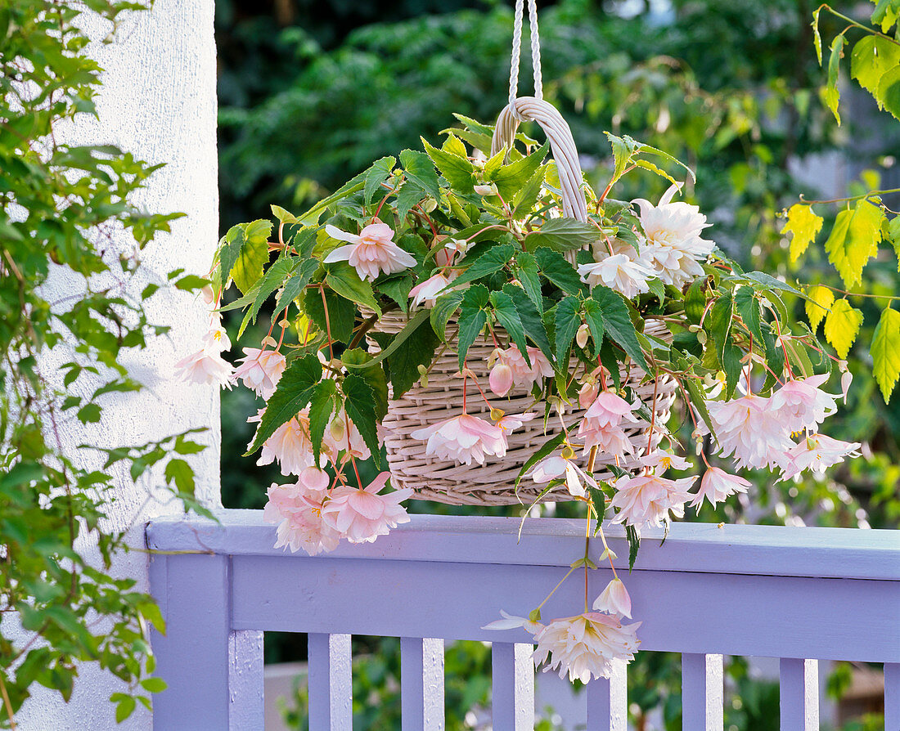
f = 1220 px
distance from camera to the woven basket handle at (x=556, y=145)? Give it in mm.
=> 1088 mm
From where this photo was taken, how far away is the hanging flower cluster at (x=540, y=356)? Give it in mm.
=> 1043 mm
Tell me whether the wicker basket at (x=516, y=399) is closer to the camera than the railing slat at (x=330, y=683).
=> yes
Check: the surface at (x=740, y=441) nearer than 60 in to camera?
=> yes
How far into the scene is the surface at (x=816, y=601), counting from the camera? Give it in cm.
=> 115.0 cm
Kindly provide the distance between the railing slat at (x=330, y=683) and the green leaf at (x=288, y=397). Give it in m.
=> 0.399 m
